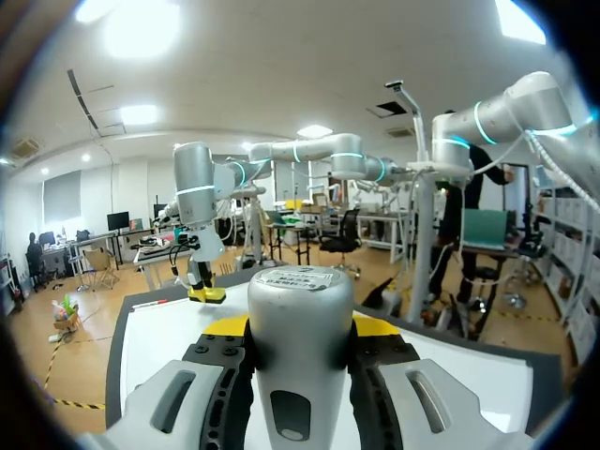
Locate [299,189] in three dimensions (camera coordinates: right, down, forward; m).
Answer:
(-0.142, -1.129, 5.199)

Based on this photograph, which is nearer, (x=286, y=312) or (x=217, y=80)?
(x=286, y=312)

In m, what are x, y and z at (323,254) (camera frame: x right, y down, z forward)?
(0.361, 0.423, 3.754)

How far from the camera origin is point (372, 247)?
13.022ft

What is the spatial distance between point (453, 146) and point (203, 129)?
13.321 ft

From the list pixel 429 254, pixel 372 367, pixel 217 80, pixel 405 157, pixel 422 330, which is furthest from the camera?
pixel 405 157

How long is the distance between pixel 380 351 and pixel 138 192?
532.2cm

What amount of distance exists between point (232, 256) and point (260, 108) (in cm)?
276.9

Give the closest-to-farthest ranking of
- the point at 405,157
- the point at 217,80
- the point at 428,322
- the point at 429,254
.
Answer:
the point at 429,254 → the point at 428,322 → the point at 217,80 → the point at 405,157

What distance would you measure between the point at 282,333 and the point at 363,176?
775 millimetres

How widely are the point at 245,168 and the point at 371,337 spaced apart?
75.3 cm

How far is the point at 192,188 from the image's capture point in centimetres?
38.0

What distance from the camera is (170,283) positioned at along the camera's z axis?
189.1 cm

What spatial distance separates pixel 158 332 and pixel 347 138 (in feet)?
2.858

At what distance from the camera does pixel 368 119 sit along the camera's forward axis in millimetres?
3296

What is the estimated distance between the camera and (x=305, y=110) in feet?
9.727

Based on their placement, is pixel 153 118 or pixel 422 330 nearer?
pixel 422 330

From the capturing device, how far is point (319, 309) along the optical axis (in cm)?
7.0

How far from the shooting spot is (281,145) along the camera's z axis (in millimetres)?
792

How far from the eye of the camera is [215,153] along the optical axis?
4584 mm

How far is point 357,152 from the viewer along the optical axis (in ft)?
2.279

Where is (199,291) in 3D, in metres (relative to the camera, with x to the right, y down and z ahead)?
(-0.274, 0.153, 0.449)
